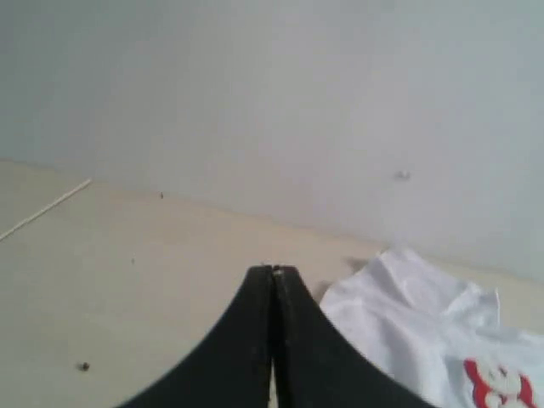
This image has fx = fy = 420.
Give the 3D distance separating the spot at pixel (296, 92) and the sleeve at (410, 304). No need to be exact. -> ~339mm.
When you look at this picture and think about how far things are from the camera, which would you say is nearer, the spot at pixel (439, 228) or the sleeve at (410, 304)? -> The sleeve at (410, 304).
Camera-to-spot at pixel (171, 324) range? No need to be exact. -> ~442mm.
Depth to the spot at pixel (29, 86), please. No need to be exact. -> ~678mm.
